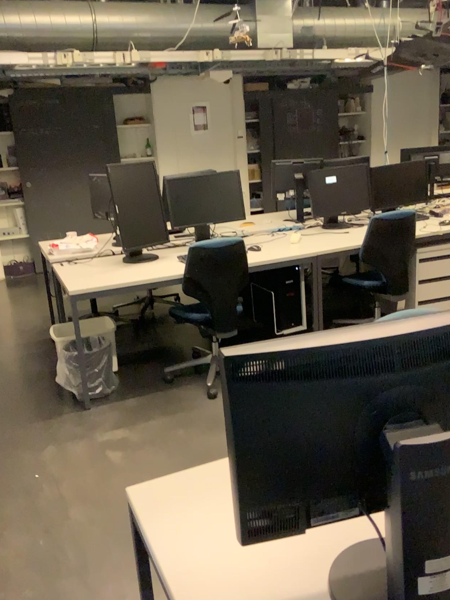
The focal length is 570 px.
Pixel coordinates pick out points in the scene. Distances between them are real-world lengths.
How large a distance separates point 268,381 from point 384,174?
434 cm

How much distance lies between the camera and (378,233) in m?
3.82

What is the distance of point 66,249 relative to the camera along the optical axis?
13.7ft

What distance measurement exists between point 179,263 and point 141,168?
26.4 inches

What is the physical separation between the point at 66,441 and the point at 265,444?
2357 mm

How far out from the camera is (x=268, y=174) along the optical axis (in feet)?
16.2

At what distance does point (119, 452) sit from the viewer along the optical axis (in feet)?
9.52

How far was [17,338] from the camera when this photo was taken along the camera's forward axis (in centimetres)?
461

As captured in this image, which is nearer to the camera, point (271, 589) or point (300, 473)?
point (300, 473)

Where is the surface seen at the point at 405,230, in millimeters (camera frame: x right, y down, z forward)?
(1191, -456, 3754)

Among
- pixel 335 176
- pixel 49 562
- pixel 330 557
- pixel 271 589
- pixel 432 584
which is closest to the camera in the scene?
pixel 432 584

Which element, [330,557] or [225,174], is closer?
[330,557]

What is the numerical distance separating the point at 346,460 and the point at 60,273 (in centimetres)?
289

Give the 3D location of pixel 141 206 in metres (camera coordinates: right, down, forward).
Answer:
(-0.55, -0.61, 3.72)

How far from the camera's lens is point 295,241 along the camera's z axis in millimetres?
4056

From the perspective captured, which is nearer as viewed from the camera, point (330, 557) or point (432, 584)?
point (432, 584)

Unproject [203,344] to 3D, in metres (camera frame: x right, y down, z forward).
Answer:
(-0.14, 0.29, 3.84)

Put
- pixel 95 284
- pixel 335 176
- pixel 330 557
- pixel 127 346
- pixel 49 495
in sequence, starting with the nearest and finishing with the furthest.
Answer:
1. pixel 330 557
2. pixel 49 495
3. pixel 95 284
4. pixel 127 346
5. pixel 335 176

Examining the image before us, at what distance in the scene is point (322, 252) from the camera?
378 cm

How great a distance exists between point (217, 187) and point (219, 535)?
10.3ft

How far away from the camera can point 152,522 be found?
1236 millimetres

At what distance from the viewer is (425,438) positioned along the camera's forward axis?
845 millimetres

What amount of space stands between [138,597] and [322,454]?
0.85 metres
